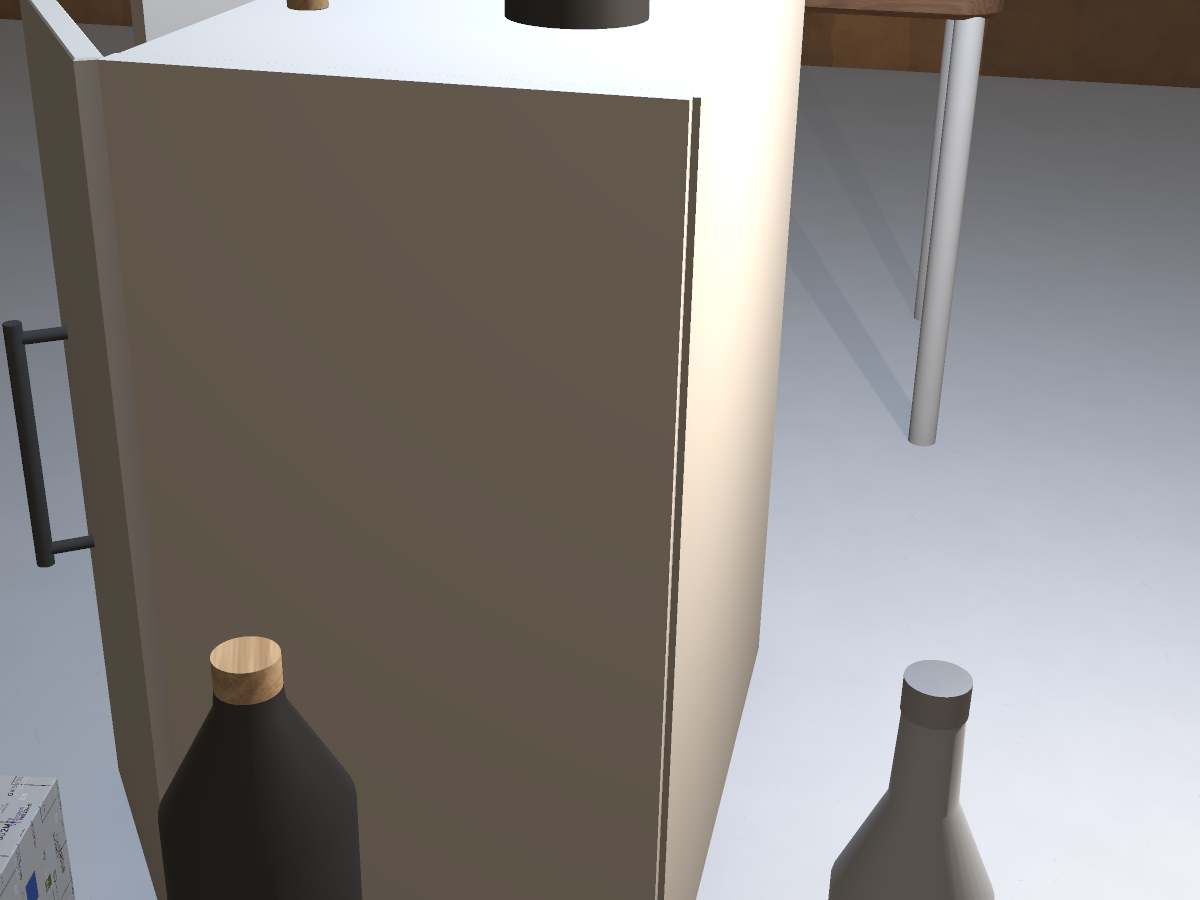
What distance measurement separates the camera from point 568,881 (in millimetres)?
850

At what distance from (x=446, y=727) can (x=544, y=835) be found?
0.259ft

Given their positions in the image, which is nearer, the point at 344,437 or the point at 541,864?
the point at 344,437

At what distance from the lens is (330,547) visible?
0.797 meters

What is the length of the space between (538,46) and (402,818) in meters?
0.407

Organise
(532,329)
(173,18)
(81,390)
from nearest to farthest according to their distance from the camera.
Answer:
(532,329), (81,390), (173,18)

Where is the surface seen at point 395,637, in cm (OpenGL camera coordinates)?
(-10.3, -9.5, -81.0)

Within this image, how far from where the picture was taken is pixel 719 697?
102.5cm

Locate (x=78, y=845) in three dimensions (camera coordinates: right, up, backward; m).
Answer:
(-0.342, -0.260, -1.054)

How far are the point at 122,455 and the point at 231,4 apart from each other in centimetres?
36.4

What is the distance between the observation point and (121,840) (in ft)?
3.476

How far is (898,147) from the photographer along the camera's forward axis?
109.99 inches

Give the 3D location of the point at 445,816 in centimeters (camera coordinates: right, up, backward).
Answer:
(-8.2, -19.4, -85.1)

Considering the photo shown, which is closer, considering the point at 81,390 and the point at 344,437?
the point at 344,437

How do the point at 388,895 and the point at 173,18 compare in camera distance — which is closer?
the point at 388,895

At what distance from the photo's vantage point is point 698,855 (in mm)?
1003

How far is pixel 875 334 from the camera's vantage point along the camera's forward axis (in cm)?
195.0

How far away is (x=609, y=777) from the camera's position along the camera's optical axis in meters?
0.817

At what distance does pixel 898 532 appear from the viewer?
1480mm

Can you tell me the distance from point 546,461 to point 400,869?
26.7 cm

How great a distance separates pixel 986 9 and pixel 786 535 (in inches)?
20.29

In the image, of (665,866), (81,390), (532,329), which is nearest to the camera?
(532,329)

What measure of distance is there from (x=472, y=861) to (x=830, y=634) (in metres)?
0.527
